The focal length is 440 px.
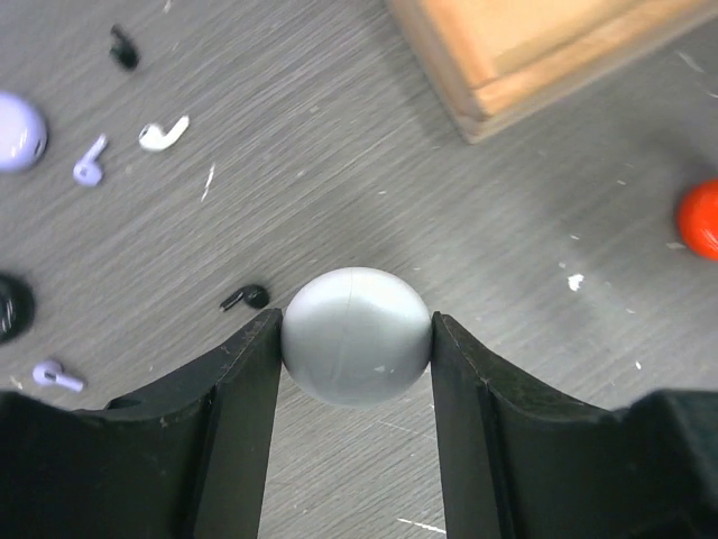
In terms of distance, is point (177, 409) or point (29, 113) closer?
point (177, 409)

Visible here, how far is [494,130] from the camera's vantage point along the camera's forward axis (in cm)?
26.6

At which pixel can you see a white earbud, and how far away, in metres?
(164, 135), 0.284 metres

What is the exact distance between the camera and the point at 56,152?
292 mm

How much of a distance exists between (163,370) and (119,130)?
161mm

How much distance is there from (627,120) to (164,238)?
0.303 metres

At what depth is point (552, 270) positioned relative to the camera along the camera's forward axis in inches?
10.61

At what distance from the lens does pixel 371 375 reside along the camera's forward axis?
5.18 inches

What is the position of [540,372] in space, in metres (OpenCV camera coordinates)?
(0.111, 0.062, 0.268)

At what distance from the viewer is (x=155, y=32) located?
29.1 centimetres

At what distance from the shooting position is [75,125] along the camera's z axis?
292mm

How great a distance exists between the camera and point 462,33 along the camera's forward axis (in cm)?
22.5

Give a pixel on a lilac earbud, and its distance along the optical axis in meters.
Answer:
(91, 161), 0.285 meters

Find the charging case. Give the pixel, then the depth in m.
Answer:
(357,354), 0.130 m

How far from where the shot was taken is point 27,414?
0.039m

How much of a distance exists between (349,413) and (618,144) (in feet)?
0.775

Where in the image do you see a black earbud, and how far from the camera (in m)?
[245,297], 0.273 m

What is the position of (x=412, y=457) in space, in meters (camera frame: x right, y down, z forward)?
(0.033, 0.115, 0.271)

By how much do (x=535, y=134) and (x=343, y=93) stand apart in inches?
4.87

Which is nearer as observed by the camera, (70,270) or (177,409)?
(177,409)
